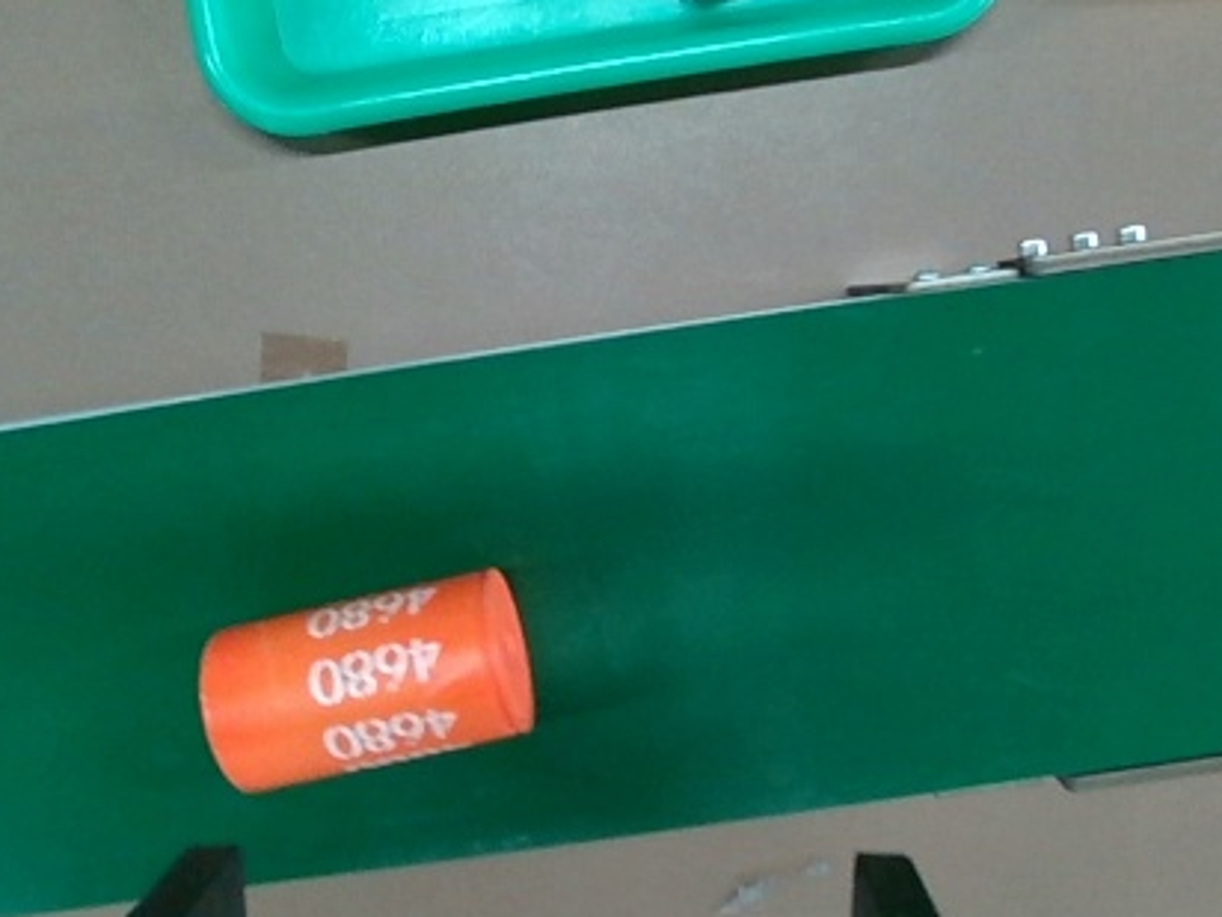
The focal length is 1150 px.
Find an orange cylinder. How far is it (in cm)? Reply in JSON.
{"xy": [392, 678], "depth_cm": 28.4}
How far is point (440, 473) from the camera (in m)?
0.33
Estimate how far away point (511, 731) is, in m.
0.29
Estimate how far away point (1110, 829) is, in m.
0.42
